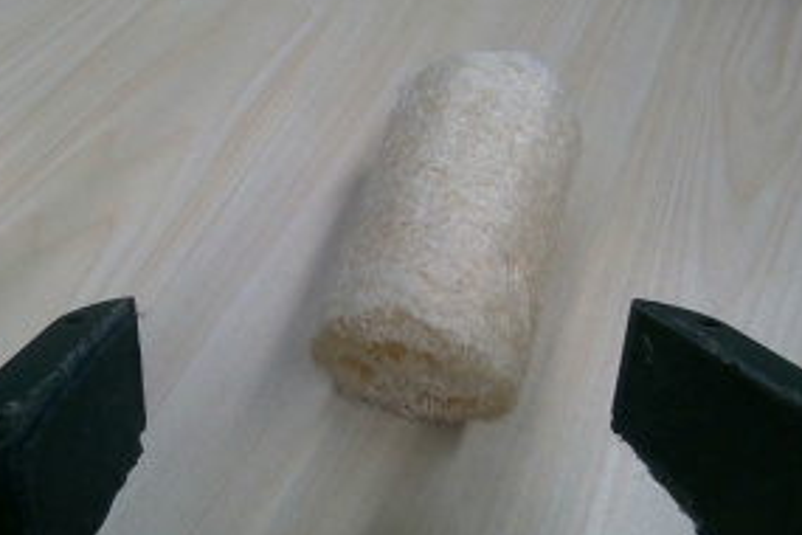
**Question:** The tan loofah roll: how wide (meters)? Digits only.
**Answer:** 0.042

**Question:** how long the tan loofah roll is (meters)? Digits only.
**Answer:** 0.090

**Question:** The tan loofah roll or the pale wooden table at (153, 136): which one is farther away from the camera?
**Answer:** pale wooden table

